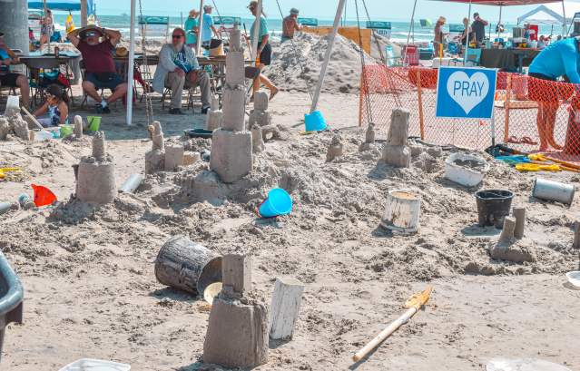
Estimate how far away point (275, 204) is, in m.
7.12
